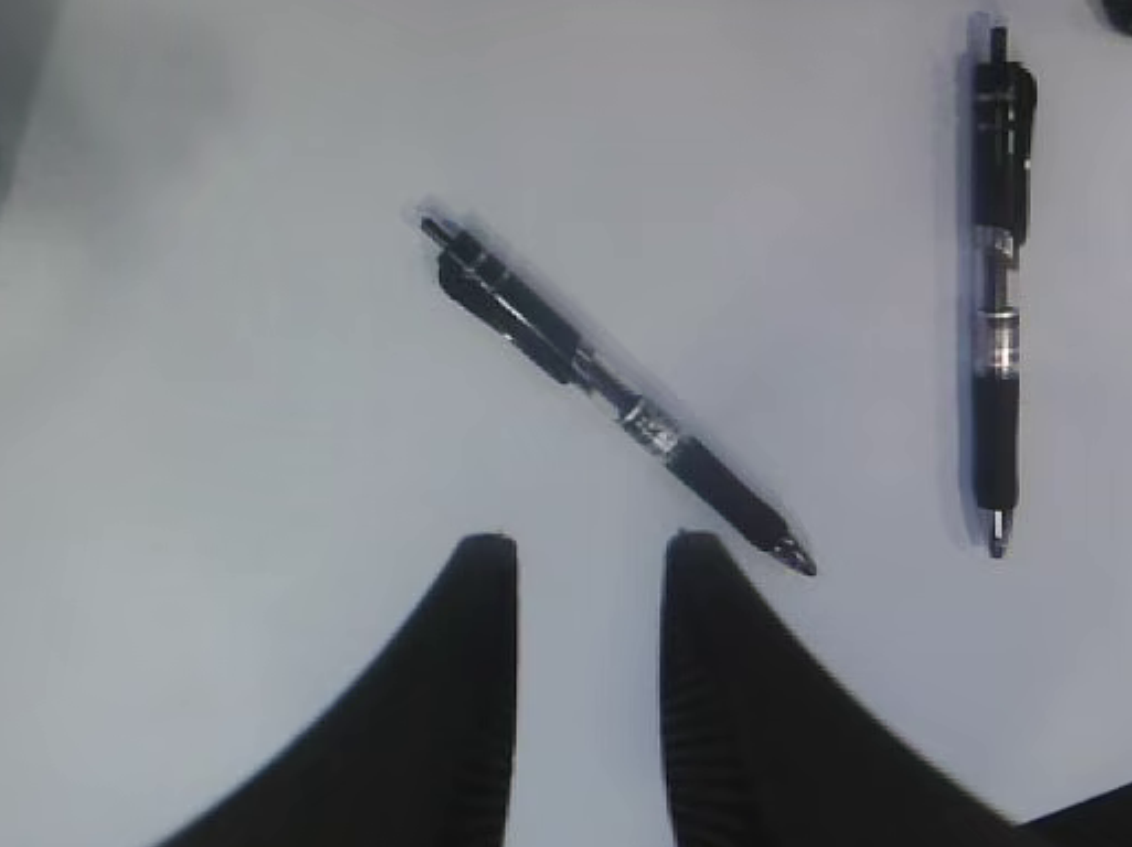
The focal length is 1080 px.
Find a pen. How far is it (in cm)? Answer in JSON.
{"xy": [475, 276], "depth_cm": 28.4}
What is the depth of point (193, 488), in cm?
29.7
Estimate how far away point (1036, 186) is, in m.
0.298
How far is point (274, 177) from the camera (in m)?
0.281
